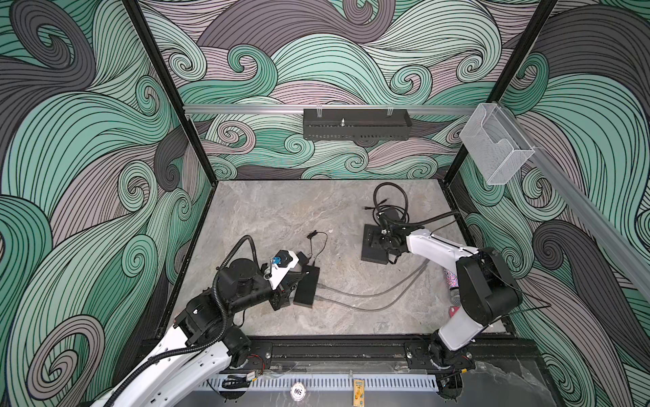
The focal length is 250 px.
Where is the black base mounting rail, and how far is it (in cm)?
(264, 354), 74.6 cm
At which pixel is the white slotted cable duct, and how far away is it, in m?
(420, 381), 0.712 m
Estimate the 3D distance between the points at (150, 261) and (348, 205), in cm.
79.0
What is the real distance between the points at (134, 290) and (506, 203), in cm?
128.9
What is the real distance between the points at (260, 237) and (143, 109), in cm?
60.1
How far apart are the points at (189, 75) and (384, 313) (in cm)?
108.9
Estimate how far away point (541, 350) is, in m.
0.755
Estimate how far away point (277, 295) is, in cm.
57.9
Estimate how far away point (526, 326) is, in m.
0.810
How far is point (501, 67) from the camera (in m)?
0.877
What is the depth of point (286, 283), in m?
0.596
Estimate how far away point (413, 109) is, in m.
0.974
